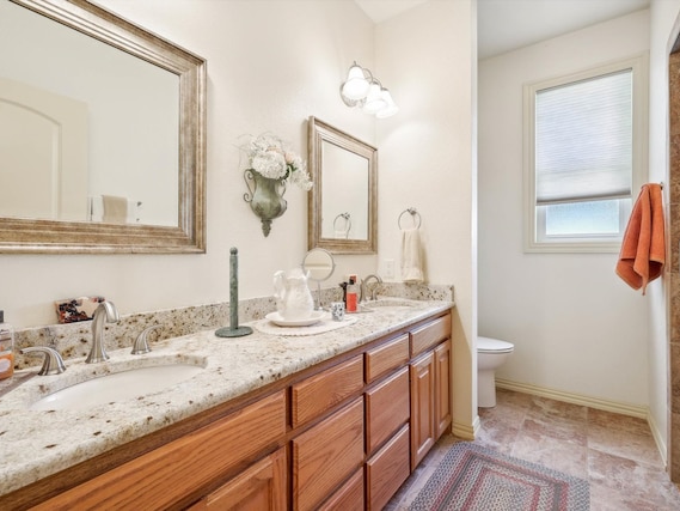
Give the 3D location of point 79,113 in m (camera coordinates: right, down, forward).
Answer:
(-0.80, -0.43, 1.02)

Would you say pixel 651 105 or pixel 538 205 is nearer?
pixel 651 105

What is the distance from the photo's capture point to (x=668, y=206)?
1660 mm

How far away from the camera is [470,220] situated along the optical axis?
203 cm

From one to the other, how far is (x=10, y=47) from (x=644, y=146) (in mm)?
3272

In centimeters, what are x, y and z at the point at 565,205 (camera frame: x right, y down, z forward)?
(176, -39, 256)

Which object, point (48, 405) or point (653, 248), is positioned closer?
point (48, 405)

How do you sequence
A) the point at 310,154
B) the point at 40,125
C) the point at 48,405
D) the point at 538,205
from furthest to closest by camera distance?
the point at 538,205 → the point at 310,154 → the point at 40,125 → the point at 48,405

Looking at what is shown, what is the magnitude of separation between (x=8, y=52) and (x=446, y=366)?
2.23 meters

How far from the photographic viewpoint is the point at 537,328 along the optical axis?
8.59ft

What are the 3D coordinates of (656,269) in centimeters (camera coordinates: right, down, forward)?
(181, 8, 187)

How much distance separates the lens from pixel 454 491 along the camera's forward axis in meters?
1.57

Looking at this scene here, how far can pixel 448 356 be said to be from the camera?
202 cm

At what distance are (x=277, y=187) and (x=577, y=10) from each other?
8.14 feet

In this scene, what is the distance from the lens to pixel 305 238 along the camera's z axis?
1.84m

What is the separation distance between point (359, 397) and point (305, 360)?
15.3 inches

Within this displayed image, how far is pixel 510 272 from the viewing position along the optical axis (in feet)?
8.96

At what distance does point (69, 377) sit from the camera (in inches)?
33.4

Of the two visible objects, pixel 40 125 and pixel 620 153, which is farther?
pixel 620 153

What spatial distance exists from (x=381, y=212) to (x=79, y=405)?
1.95 m

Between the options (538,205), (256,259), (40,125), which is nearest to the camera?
(40,125)

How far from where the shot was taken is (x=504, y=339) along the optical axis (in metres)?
2.75

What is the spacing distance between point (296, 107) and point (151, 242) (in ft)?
3.47
